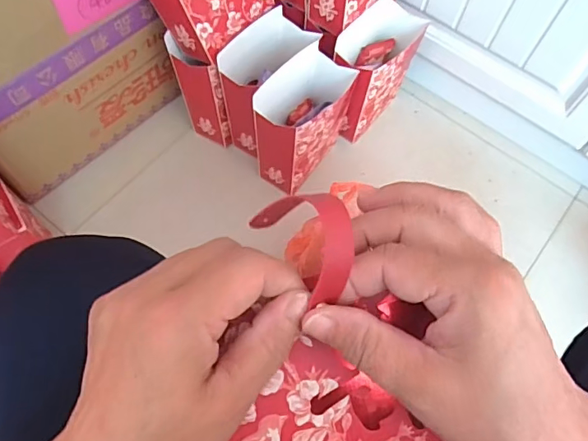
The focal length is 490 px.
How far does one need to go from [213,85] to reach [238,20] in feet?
0.32

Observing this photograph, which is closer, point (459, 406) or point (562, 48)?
point (459, 406)

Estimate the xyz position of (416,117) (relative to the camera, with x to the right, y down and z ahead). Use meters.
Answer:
(0.226, -0.191, 0.911)

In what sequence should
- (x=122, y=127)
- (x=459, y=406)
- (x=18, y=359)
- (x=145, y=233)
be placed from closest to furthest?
1. (x=459, y=406)
2. (x=18, y=359)
3. (x=145, y=233)
4. (x=122, y=127)

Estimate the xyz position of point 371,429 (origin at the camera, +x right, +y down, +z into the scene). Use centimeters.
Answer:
(3.7, 9.9, 23.4)

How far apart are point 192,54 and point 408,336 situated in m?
0.59

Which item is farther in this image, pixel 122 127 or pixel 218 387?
pixel 122 127

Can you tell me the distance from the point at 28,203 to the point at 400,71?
0.64 meters

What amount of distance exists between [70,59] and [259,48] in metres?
0.27

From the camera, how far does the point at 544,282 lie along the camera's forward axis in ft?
2.71

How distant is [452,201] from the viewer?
0.754 ft

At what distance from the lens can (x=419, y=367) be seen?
0.20 metres

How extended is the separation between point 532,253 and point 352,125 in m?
0.38

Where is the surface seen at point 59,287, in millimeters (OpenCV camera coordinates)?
(-154, 44, 323)

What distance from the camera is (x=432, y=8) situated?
77.0 centimetres

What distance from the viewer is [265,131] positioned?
702 mm

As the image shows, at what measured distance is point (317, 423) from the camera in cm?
23.0

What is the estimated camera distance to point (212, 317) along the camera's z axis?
0.19 m

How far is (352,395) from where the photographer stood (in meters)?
0.23

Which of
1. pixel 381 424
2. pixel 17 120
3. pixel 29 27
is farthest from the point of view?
pixel 17 120

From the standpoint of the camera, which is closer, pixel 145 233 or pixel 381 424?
pixel 381 424

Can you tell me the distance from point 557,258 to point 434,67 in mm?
387

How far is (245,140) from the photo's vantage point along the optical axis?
31.95 inches
